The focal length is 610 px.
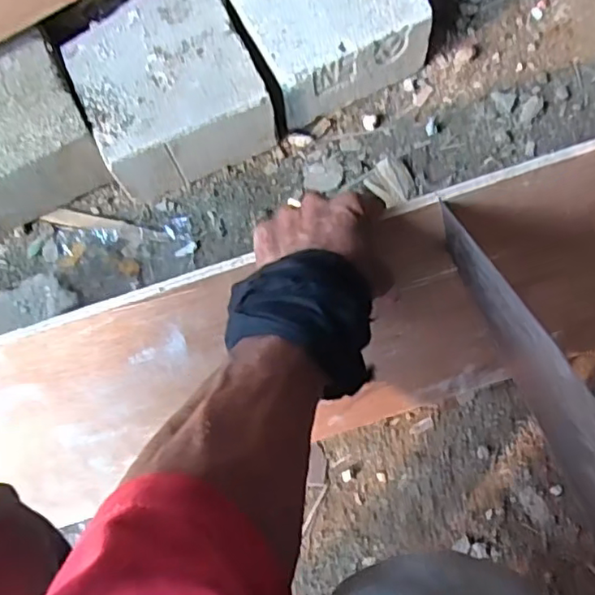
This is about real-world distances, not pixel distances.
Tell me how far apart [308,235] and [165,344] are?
0.507 feet

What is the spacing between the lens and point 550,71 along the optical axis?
0.811m

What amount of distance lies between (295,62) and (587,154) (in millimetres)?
377

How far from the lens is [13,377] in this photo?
18.82 inches

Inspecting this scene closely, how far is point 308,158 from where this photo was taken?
795 millimetres

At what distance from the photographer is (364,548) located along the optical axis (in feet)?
2.004

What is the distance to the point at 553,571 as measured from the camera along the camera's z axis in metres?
0.565

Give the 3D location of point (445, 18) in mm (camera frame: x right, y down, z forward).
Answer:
(204, -384, 856)

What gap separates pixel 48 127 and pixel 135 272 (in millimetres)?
189

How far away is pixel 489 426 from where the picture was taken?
2.094ft

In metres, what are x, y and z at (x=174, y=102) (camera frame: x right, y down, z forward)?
(-0.140, -0.223, 0.711)

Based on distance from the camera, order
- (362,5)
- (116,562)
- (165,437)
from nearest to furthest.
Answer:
1. (116,562)
2. (165,437)
3. (362,5)

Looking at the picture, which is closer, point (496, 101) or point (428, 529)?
point (428, 529)

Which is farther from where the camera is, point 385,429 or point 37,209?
point 37,209

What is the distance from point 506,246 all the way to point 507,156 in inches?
12.56

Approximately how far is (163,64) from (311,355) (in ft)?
1.713

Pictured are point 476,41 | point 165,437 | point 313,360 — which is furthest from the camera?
point 476,41

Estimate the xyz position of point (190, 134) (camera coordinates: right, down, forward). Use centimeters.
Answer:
(-12.1, -18.4, 70.1)

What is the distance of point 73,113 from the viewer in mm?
712

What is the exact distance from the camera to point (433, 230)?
1.573ft

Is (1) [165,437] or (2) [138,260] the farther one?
(2) [138,260]

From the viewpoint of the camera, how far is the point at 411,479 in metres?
0.631

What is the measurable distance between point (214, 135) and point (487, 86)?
368 mm
